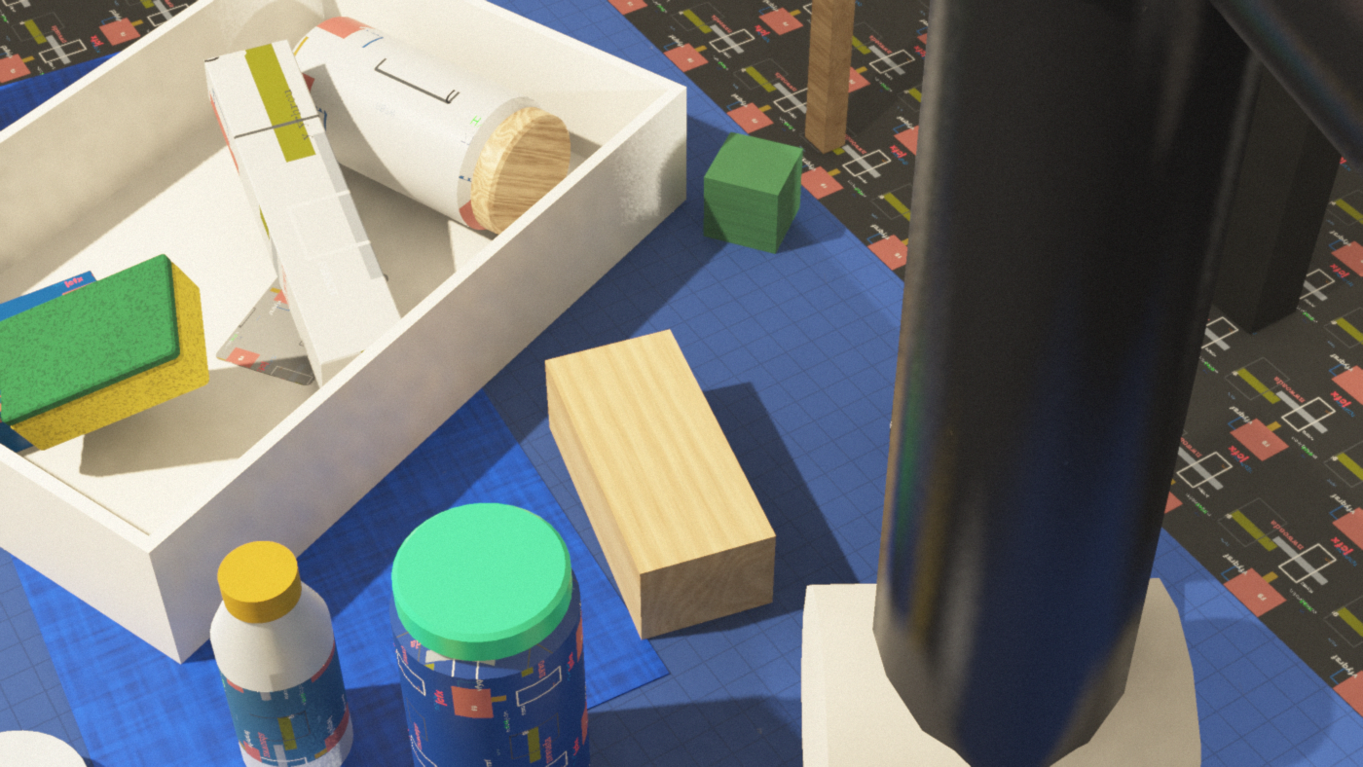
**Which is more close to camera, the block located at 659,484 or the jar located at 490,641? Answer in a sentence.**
The jar is nearer the lens.

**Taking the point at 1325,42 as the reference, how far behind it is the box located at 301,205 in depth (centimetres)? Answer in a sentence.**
It's 60.3cm farther away.

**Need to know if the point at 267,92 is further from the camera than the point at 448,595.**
Yes.

